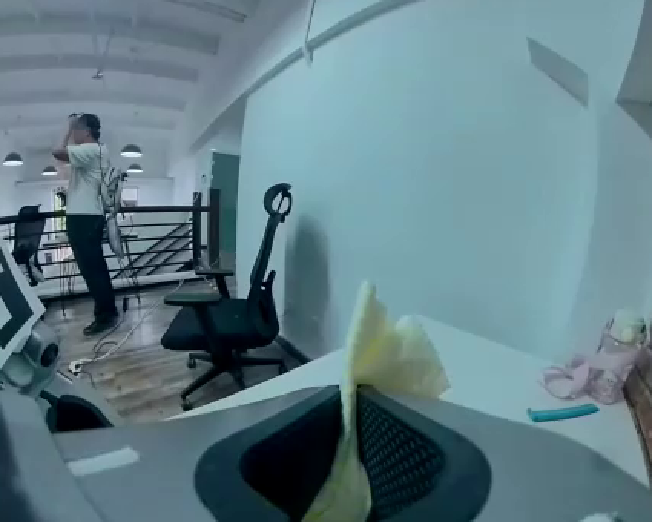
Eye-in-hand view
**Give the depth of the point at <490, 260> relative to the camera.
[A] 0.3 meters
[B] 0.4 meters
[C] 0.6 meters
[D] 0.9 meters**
[C] 0.6 meters

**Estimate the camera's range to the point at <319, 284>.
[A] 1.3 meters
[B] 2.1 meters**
[A] 1.3 meters

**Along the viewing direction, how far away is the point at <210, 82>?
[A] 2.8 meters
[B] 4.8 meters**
[A] 2.8 meters

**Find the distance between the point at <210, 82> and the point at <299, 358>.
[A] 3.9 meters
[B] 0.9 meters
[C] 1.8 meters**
[A] 3.9 meters

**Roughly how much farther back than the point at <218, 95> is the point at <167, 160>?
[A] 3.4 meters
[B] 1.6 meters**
[B] 1.6 meters

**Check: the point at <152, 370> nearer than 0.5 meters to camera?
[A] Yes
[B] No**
[B] No

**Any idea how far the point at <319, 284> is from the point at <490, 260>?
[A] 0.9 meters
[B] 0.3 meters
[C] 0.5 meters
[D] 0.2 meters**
[A] 0.9 meters

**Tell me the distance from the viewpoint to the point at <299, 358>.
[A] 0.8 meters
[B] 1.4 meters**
[B] 1.4 meters

